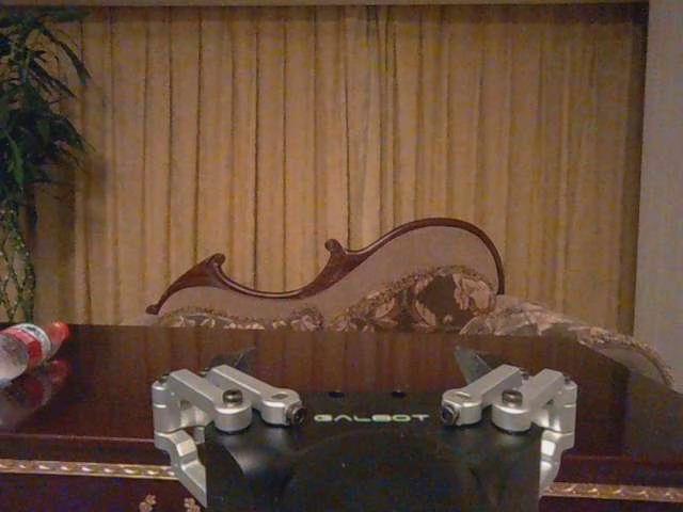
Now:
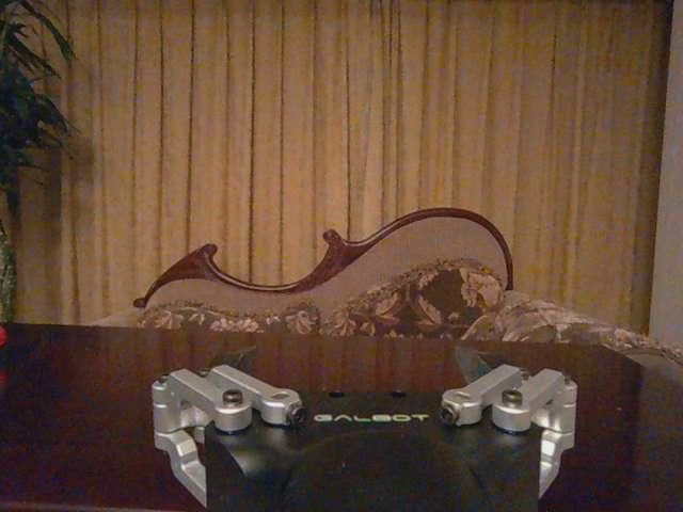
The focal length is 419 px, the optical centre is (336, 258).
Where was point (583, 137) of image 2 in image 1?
[569, 149]
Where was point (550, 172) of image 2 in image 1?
[539, 182]
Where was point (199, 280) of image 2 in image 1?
[208, 287]
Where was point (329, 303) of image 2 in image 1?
[331, 308]
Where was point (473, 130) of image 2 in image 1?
[465, 144]
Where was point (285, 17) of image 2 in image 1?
[287, 39]
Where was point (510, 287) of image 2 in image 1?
[502, 291]
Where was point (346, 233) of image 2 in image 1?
[346, 242]
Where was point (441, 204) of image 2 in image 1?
[435, 214]
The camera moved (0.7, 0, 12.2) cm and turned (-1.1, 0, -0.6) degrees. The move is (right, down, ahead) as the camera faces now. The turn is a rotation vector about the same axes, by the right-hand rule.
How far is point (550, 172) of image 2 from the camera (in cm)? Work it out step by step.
Match in image 1: (539, 182)
Lens distortion: small
With the camera's turn undone = (539, 182) rotated by (1.1, 0, 0.6) degrees = (541, 176)
Shift in x = 541 - 550 = -9 px, too small to triangulate
Depth ≈ 233.5 cm
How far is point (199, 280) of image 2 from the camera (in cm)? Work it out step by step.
Match in image 1: (208, 287)
Lens distortion: small
With the camera's turn undone = (208, 287) rotated by (1.1, 0, 0.6) degrees = (208, 278)
Shift in x = 208 - 199 = 9 px, too small to triangulate
Depth ≈ 189.8 cm
